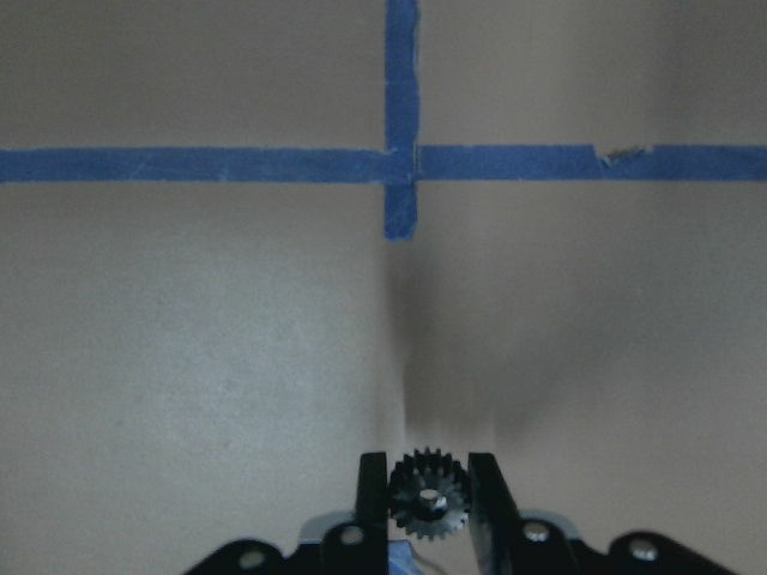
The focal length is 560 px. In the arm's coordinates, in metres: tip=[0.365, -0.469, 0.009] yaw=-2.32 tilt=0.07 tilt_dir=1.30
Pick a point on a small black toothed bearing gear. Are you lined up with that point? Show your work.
Small black toothed bearing gear: at (426, 497)
Spot straight below the gripper: (426, 488)
Offset right in the image ≈ 0.000 m
Offset up in the image ≈ 0.004 m
Image right, in the arm's axes = (cos(yaw), sin(yaw)) = (cos(-2.32), sin(-2.32)) = (-0.681, -0.732)
Image up, in the arm's axes = (-sin(yaw), cos(yaw)) = (0.732, -0.681)
Move = offset right · image right + offset up · image up = 0.000 · (-0.681, -0.732) + 0.004 · (0.732, -0.681) = (0.003, -0.003) m
Goal = tip + move = (0.365, -0.469) + (0.003, -0.003) = (0.368, -0.472) m
Distance to move = √(0.003² + (-0.003)²) = 0.004 m
Lined up (within 0.02 m)? 0.004 < 0.02, so yes
